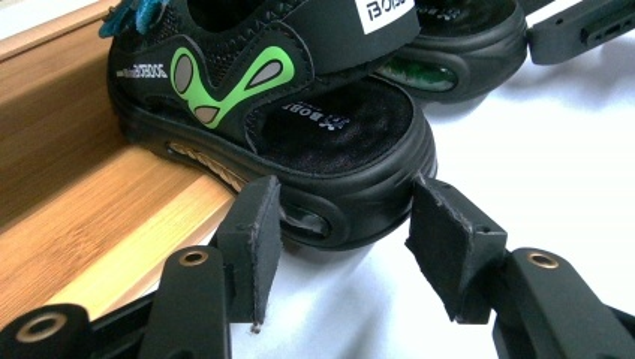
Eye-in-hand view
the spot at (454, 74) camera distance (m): 0.15
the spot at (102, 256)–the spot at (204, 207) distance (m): 0.04
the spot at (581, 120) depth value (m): 0.18
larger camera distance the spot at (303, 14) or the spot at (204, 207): spot at (204, 207)
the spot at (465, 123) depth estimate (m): 0.18
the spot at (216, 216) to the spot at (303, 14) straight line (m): 0.09
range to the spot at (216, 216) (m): 0.14
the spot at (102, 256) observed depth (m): 0.13
